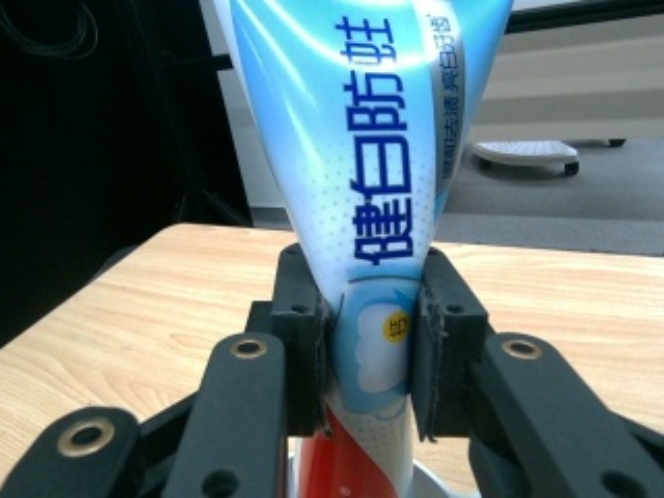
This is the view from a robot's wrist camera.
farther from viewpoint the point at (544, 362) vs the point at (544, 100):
point at (544, 100)
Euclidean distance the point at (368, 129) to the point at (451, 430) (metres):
0.05
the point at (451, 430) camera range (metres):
0.08
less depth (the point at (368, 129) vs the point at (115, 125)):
point at (368, 129)
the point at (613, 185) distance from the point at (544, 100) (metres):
0.61
